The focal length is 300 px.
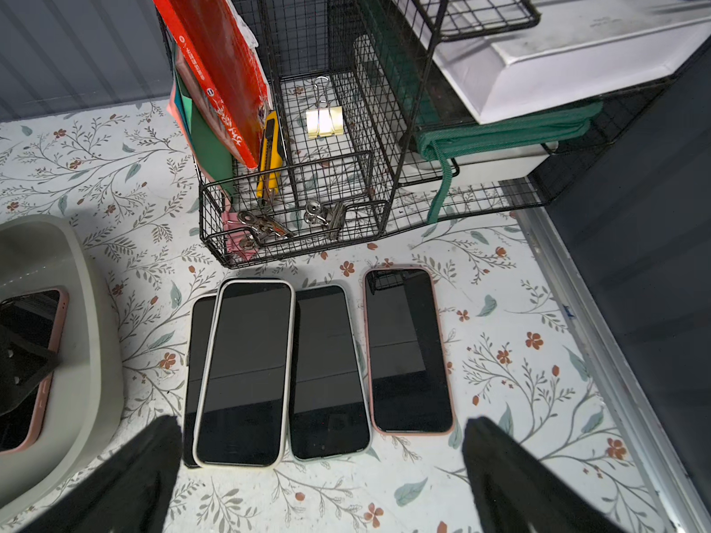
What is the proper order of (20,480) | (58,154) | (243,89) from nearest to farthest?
(20,480), (243,89), (58,154)

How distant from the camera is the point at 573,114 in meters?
0.290

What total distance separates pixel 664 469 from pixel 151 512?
40.3 centimetres

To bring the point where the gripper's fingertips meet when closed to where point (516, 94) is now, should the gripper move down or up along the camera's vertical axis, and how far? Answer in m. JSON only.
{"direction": "up", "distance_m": 0.164}

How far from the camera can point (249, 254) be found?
33.4cm

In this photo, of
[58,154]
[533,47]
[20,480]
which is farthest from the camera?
[58,154]

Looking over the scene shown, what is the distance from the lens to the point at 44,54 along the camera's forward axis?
37.0 centimetres

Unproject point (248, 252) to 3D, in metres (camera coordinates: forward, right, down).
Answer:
(0.331, -0.125, -0.015)

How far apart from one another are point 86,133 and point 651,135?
0.689 metres

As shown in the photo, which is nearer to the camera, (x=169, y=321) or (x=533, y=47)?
(x=533, y=47)

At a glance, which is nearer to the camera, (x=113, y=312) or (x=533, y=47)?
(x=533, y=47)

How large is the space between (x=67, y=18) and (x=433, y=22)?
486mm

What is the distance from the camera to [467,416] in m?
0.292

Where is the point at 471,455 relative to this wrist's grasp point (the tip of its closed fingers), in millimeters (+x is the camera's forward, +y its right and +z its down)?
(10, 48, 10)

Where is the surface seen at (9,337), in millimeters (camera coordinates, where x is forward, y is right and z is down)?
(218, -287, 55)

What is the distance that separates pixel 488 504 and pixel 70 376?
377mm

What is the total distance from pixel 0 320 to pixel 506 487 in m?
0.477

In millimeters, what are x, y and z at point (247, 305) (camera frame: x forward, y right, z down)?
(292, -111, 36)

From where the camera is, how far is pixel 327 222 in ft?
1.170

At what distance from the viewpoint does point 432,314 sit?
32.2 cm

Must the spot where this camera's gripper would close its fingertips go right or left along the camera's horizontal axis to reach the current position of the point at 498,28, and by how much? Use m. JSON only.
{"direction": "right", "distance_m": 0.093}

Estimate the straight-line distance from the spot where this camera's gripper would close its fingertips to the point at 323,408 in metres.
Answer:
0.199

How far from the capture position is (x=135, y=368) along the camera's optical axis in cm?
28.9

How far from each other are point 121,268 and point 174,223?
3.09 inches

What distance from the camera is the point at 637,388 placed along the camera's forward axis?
323mm

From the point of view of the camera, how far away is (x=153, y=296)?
320mm
